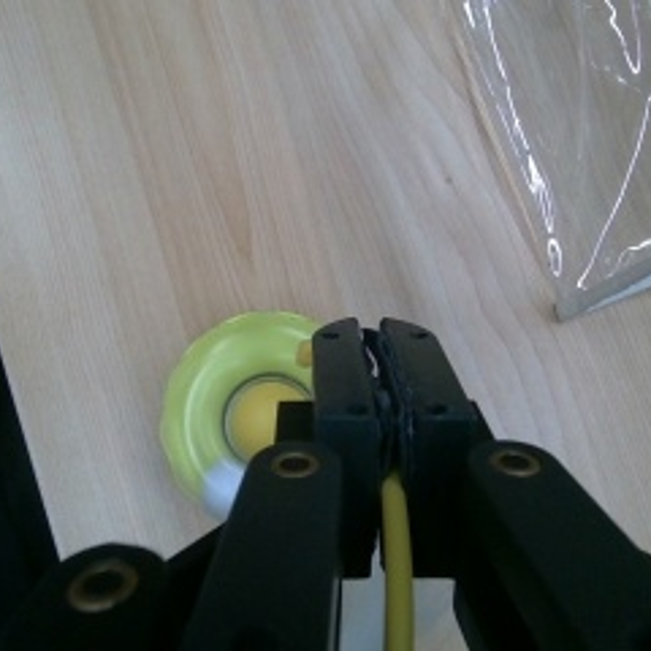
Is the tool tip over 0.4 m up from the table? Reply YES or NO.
NO

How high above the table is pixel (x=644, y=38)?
Around 0.00 m

